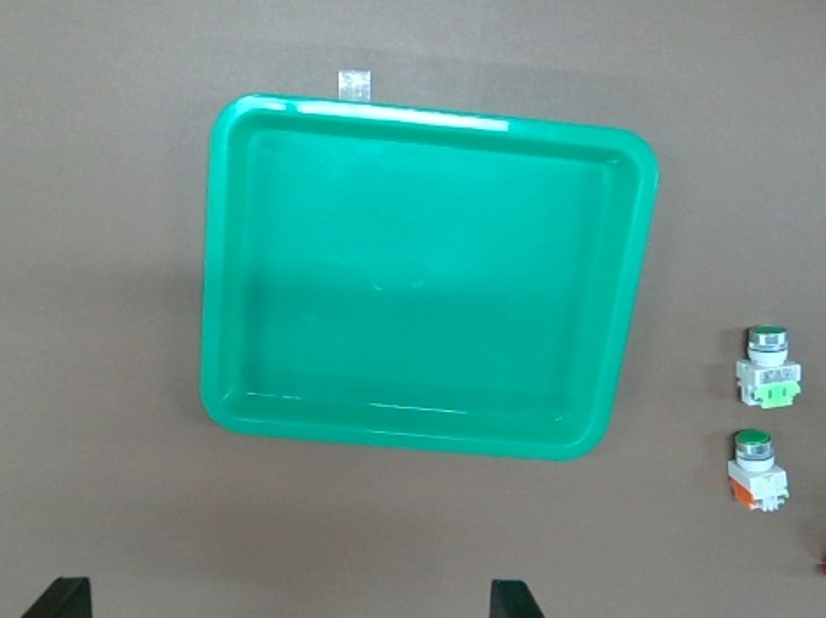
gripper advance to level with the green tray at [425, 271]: 0.391 meters.
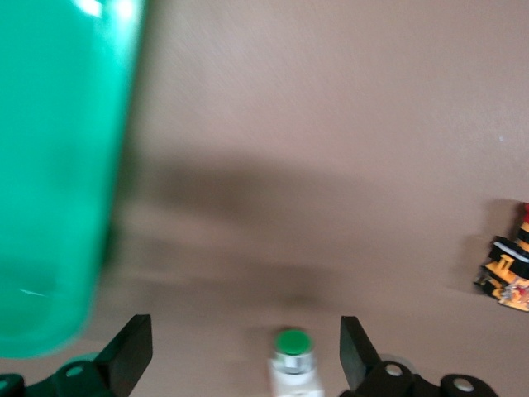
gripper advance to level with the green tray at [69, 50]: 0.017 meters.
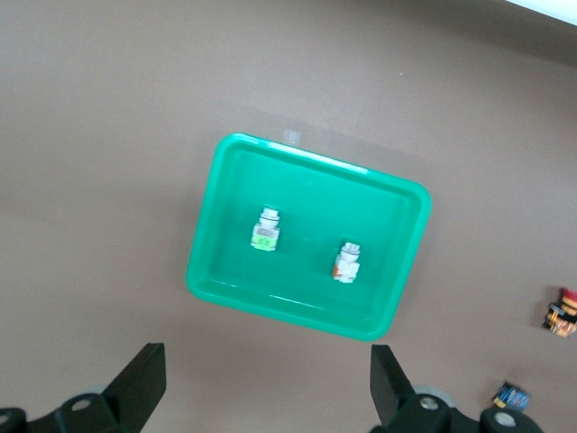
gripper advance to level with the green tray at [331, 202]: 0.391 meters.
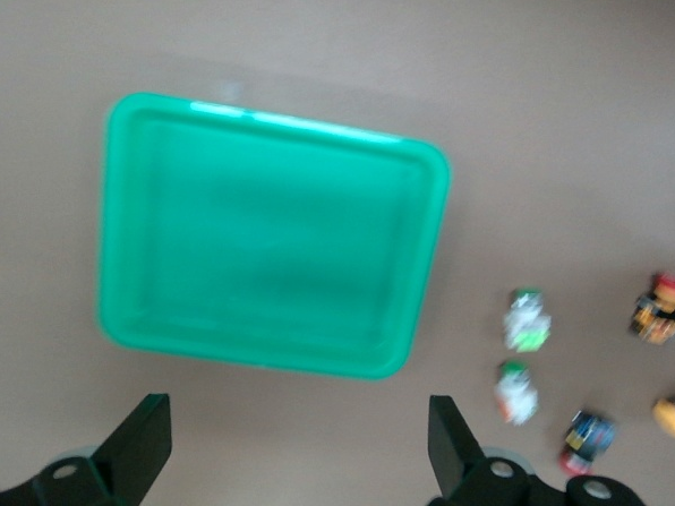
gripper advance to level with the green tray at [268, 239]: 0.314 meters.
